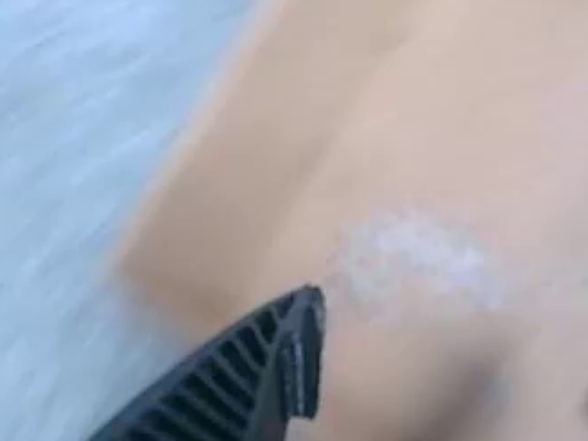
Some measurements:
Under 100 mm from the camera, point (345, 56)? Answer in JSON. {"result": false}
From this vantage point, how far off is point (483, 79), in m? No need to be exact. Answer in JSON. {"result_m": 0.22}
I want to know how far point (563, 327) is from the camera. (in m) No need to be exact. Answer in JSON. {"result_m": 0.19}
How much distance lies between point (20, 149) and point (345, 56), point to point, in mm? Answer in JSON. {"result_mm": 141}
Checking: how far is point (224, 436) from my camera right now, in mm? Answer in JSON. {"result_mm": 100}
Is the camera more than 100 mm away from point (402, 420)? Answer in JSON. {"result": true}
